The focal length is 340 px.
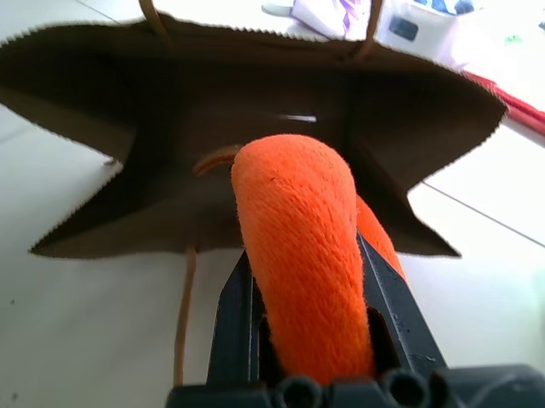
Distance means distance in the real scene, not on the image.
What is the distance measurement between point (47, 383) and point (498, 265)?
29.4 centimetres

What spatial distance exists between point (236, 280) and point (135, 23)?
0.323 ft

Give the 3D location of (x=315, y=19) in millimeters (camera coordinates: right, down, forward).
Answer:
(67, -258, 468)

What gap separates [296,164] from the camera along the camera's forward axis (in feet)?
0.228

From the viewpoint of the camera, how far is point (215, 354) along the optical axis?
5.8cm

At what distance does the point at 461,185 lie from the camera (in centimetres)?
29.8

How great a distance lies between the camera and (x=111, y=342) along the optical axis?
0.565 ft

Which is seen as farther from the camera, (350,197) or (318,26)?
(318,26)

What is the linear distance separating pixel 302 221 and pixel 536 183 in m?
0.363

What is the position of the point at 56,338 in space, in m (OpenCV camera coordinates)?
(-0.107, 0.069, 0.169)

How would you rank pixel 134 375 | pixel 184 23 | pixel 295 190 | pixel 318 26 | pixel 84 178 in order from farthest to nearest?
pixel 318 26 > pixel 84 178 > pixel 134 375 > pixel 184 23 > pixel 295 190

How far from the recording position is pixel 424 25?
1.223 ft

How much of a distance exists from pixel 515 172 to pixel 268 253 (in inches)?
14.27

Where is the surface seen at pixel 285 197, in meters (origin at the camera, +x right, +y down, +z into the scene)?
(0.003, -0.001, 0.063)

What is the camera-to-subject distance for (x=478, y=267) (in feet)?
0.802

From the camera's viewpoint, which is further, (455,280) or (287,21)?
(287,21)

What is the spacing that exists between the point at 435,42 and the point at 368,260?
413 mm

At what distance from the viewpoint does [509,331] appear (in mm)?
217

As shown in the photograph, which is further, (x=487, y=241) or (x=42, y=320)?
(x=487, y=241)

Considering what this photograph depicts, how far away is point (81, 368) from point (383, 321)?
0.534 feet

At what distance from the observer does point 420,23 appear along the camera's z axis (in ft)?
1.222

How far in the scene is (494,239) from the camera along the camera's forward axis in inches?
10.45

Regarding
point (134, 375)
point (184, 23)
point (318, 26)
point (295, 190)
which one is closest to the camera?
point (295, 190)
